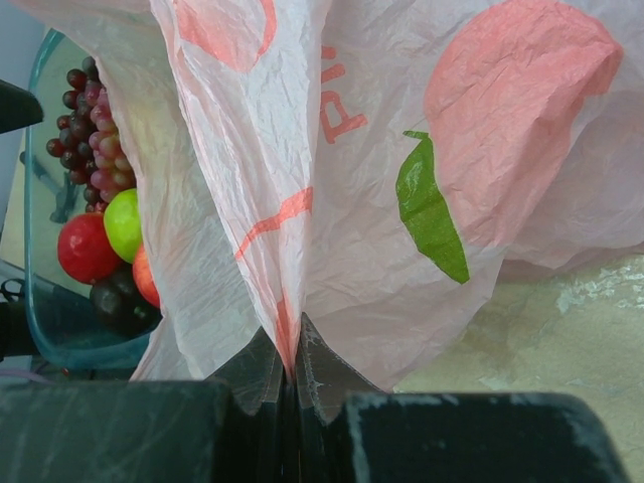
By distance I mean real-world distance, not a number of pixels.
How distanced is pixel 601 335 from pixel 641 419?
0.146 ft

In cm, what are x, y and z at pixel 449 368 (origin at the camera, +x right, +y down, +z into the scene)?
(8.2, 8.2, 28.5)

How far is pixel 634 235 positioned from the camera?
22.9 cm

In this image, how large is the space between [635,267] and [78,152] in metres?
0.474

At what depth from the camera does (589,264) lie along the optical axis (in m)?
0.254

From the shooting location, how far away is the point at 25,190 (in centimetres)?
44.0

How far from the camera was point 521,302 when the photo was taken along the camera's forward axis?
0.883 feet

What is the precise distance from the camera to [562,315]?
0.845 feet

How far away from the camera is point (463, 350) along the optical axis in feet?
0.927

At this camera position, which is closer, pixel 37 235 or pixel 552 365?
pixel 552 365

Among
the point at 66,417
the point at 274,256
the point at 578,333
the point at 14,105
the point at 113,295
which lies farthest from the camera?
the point at 113,295

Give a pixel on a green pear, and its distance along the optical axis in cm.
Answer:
(123,222), 37.7 cm

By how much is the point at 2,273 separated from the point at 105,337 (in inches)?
13.78

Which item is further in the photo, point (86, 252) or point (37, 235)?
point (37, 235)

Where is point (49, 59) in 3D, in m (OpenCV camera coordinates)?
(-0.302, -0.202, 0.465)

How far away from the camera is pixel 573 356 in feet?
0.828

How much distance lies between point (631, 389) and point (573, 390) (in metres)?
0.027

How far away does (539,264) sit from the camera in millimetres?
252
